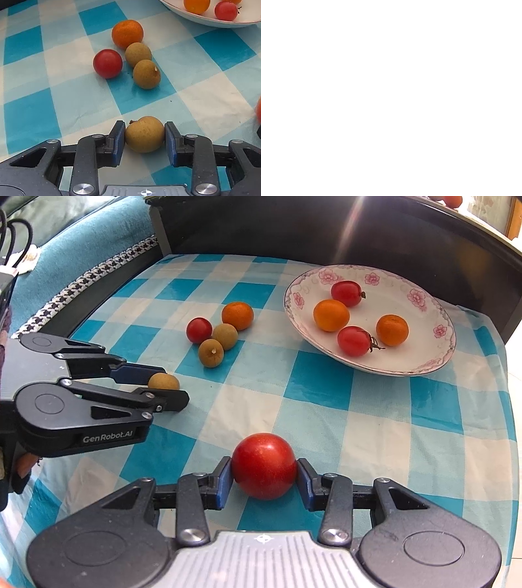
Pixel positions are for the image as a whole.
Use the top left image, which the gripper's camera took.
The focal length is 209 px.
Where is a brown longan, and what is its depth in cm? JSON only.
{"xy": [145, 134], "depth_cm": 13.6}
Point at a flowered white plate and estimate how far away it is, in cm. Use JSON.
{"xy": [202, 22], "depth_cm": 21.1}
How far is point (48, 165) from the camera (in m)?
0.071
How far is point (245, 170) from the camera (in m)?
0.066
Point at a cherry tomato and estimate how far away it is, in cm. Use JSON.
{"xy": [108, 63], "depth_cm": 18.1}
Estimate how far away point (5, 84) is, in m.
0.187
